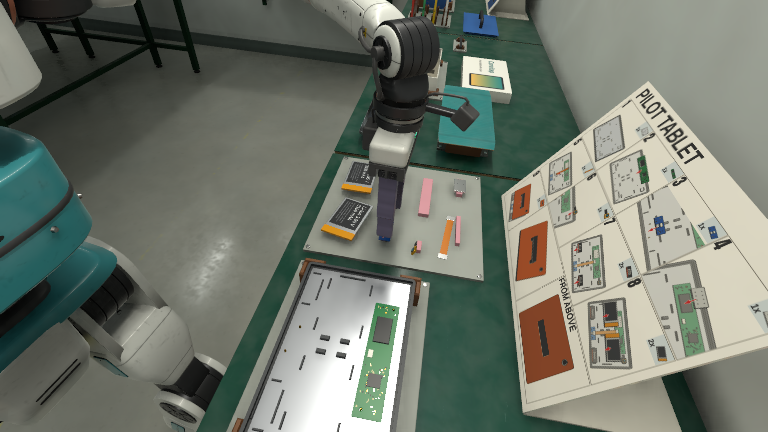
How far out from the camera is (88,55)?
302.4 centimetres

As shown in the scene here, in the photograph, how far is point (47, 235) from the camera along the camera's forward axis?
0.383 meters

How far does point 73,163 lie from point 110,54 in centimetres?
162.3

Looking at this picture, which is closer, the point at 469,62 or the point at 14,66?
the point at 14,66

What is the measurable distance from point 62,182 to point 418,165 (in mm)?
613

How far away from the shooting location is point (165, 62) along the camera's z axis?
307.1 cm

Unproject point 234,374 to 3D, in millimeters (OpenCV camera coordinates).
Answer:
(-189, 200, 469)

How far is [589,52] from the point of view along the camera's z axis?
40.22 inches

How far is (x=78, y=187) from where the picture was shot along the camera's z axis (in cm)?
190.4

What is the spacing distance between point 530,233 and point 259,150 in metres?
1.955

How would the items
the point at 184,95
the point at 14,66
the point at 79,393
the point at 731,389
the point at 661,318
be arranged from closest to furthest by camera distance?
1. the point at 14,66
2. the point at 661,318
3. the point at 731,389
4. the point at 79,393
5. the point at 184,95

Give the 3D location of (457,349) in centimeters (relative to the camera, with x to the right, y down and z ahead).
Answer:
(10.1, 18.4, 51.3)

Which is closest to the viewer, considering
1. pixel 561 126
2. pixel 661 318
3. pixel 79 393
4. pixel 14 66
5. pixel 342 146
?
pixel 14 66

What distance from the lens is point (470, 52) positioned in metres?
1.365

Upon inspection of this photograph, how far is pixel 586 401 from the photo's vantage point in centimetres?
47.0

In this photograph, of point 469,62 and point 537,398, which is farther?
point 469,62

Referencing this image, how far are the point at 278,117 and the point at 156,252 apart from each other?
4.151ft

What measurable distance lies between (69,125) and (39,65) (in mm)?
1100

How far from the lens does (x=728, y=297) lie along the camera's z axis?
335 mm

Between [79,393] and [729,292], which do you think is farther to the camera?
[79,393]

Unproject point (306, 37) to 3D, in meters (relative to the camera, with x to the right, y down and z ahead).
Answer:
(-0.668, -1.539, 3.205)

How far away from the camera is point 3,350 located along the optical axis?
0.439 metres

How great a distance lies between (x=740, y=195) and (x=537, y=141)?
587mm
